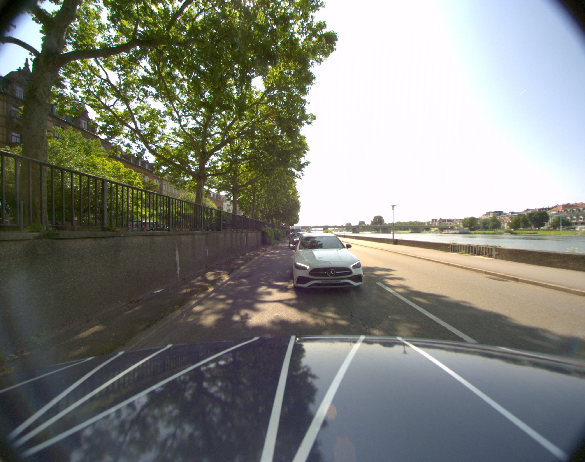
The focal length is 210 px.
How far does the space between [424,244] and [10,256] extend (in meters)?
18.9

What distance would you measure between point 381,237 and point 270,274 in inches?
949

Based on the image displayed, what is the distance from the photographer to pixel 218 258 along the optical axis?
9.02 metres

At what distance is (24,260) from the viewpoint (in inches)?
103

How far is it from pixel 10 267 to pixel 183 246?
150 inches

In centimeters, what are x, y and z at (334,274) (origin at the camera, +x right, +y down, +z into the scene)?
(107, 107, 536)

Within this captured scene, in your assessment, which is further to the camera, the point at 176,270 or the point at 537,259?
the point at 537,259

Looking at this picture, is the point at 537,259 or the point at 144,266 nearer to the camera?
the point at 144,266

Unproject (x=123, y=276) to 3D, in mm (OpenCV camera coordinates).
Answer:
(-3391, 859, 4085)

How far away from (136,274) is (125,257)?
499 mm

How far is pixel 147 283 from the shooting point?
4748 mm

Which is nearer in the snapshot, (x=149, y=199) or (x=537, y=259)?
(x=149, y=199)

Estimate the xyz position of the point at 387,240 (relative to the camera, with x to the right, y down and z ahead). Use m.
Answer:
(10.17, 0.77, 22.21)

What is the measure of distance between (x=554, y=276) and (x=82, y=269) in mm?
12821

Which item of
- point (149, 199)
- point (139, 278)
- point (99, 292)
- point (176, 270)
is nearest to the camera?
point (99, 292)

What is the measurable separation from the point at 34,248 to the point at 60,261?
0.32m

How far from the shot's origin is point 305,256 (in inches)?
233

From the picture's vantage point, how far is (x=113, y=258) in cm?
388

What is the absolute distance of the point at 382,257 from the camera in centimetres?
1258

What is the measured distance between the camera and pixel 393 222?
20488mm

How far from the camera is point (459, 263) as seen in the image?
32.5ft

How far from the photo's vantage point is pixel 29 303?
2.65 m

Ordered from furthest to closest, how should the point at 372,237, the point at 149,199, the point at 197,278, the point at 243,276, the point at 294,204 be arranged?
the point at 294,204, the point at 372,237, the point at 243,276, the point at 197,278, the point at 149,199
